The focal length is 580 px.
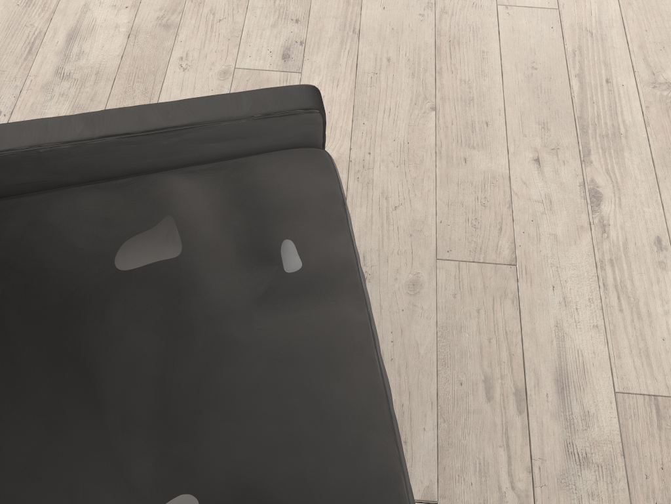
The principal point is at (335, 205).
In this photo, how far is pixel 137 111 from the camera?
106 centimetres

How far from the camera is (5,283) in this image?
1.00 metres

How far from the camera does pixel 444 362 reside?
1445 mm

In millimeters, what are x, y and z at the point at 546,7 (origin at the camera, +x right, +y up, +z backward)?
(742, 694, -2033)

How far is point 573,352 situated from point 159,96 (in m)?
1.41

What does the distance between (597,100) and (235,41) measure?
3.90ft

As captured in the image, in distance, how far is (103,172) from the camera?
3.69ft

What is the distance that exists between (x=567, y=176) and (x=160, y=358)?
50.6 inches

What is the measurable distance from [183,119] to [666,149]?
146cm

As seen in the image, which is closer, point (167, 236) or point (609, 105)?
point (167, 236)

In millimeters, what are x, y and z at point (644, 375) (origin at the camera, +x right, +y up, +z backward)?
(767, -420, -1439)

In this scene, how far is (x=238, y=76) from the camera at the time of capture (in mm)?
1863

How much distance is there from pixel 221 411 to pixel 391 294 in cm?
73

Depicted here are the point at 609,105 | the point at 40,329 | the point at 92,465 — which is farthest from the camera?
the point at 609,105

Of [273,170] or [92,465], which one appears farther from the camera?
[273,170]

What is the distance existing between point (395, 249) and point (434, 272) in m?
0.12

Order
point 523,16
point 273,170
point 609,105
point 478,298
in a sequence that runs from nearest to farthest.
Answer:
1. point 273,170
2. point 478,298
3. point 609,105
4. point 523,16

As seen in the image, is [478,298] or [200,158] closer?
[200,158]

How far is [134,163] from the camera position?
1.12m

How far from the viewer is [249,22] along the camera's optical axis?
1973 millimetres

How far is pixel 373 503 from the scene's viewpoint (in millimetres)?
836

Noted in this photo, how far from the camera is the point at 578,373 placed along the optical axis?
4.71 ft

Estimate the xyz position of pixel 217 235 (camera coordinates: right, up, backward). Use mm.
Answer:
(-209, -54, -1029)
